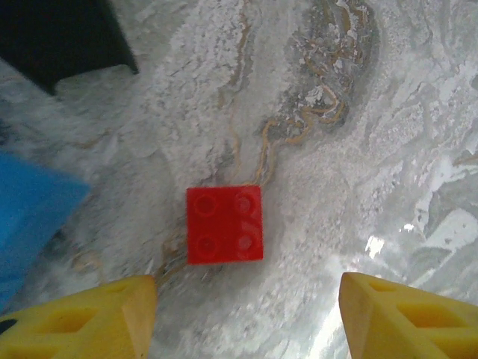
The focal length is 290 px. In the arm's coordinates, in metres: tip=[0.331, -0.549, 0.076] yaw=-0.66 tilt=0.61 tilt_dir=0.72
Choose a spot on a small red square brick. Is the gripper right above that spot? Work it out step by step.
Small red square brick: pixel (224, 224)
Going straight down, the gripper lands at: (233, 268)
Offset right in the image: about -0.006 m
Offset up in the image: about 0.021 m
Image right, in the arm's axes = (cos(yaw), sin(yaw)) = (cos(-0.66), sin(-0.66)) = (0.790, -0.613)
Image up, in the arm's axes = (-sin(yaw), cos(yaw)) = (0.613, 0.790)
Move = offset right * image right + offset up * image up = -0.006 * (0.790, -0.613) + 0.021 * (0.613, 0.790) = (0.008, 0.020) m
Goal = tip + move = (0.331, -0.549) + (0.008, 0.020) = (0.339, -0.529) m
Length of the move = sqrt(0.008^2 + 0.020^2) = 0.022 m
Lined up (within 0.02 m)? 0.022 >= 0.02, so no
